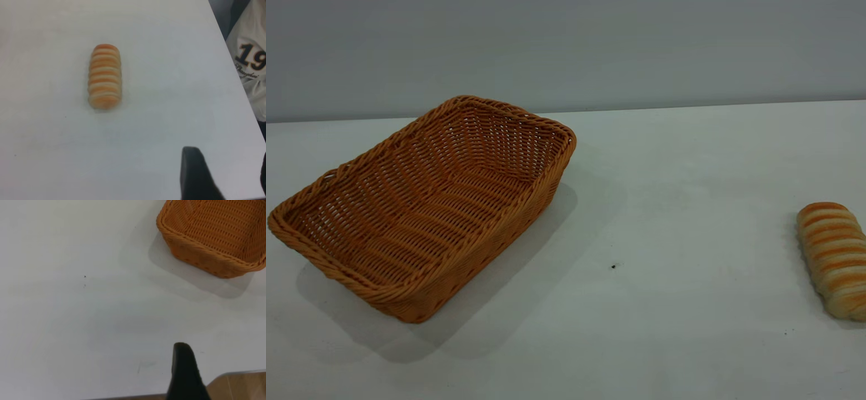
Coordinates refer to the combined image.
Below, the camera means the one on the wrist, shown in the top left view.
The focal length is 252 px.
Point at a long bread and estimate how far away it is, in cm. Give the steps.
Pixel: (105, 76)
Opposite edges: (88, 76), (121, 76)
Span in the image = 121 - 88 = 33 px
Physical span ≈ 6.4 cm
Depth = focal length * physical span / span in the image = 252 * 6.4 / 33 = 48.9 cm
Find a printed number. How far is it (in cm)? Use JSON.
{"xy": [249, 62], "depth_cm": 65.6}
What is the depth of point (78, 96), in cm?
48.9
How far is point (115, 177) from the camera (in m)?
0.414
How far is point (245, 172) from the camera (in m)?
0.427
